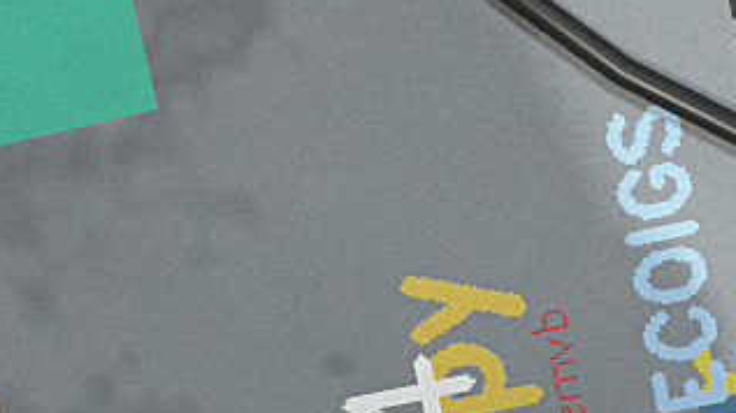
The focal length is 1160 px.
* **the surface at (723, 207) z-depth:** 14.9 centimeters
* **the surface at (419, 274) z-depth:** 15.0 centimeters
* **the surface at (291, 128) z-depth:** 14.7 centimeters
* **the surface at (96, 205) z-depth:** 14.8 centimeters
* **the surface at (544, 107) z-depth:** 14.7 centimeters
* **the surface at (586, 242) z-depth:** 14.9 centimeters
